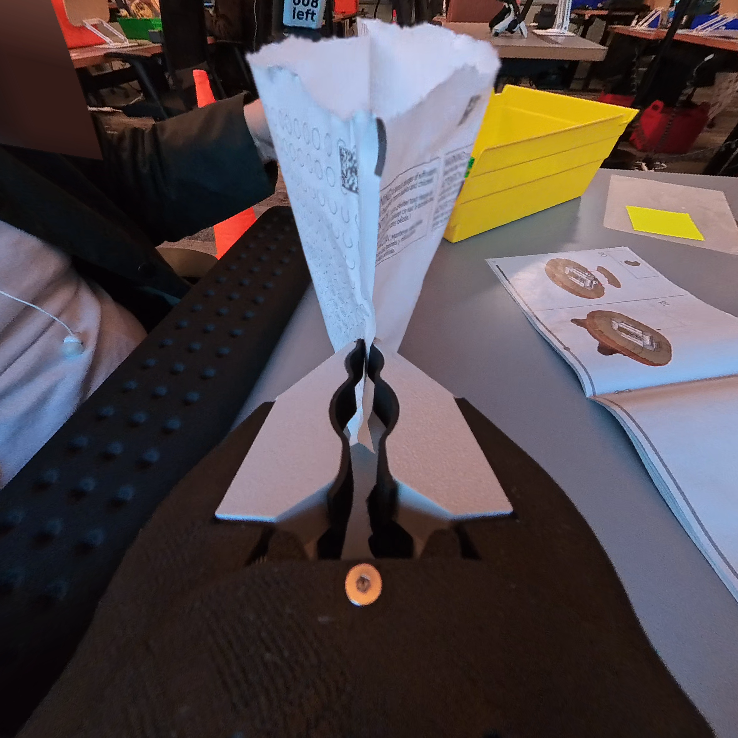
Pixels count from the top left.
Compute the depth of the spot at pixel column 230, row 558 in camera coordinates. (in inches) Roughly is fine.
Around 2 in.
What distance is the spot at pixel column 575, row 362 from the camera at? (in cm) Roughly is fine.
Around 25 cm.
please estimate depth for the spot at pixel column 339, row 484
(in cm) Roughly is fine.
Around 7 cm.
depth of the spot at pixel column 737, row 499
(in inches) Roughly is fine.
Around 7 in.
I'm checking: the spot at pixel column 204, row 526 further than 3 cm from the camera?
Yes.
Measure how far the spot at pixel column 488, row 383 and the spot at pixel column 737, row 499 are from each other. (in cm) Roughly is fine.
Around 15 cm.
